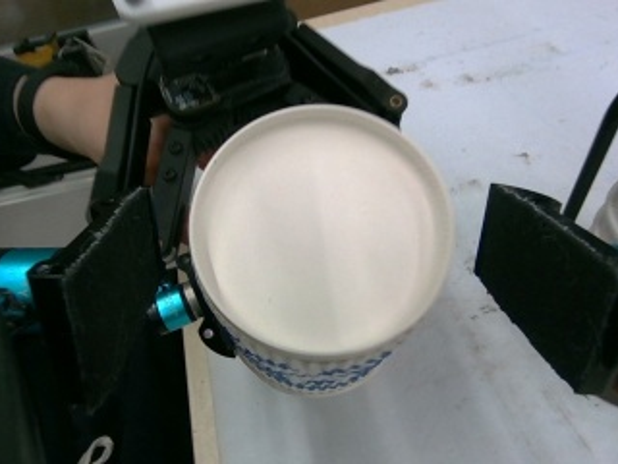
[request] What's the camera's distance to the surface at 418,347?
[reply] 23.4 cm
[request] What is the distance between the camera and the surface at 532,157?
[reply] 32.8 cm
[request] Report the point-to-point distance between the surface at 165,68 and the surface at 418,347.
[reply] 18.9 cm
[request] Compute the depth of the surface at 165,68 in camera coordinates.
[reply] 12.3 cm
